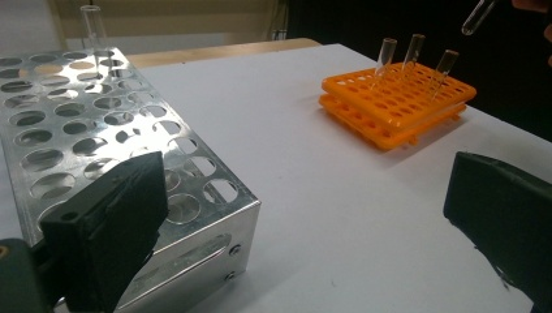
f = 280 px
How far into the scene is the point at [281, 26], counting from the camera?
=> Maybe 75.3 in.
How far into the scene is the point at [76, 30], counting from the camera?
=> Maybe 50.7 in.
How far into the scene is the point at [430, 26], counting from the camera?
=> Maybe 41.5 in.
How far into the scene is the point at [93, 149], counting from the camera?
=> Maybe 6.6 in.
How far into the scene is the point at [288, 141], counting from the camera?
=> Maybe 13.2 in.
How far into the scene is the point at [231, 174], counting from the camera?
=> Maybe 6.8 in.
